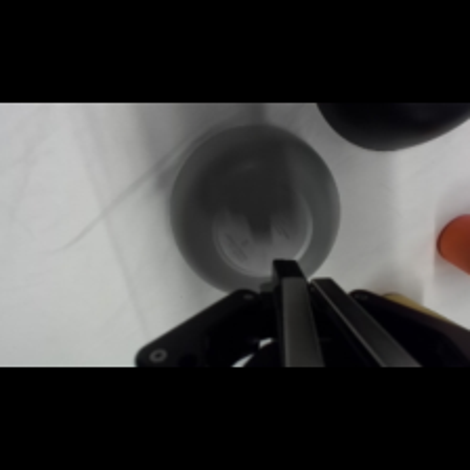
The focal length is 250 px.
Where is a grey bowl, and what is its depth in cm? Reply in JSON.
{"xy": [250, 198], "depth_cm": 20.7}
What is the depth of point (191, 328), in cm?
9.3
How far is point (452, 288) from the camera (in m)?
0.318
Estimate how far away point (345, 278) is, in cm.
30.4
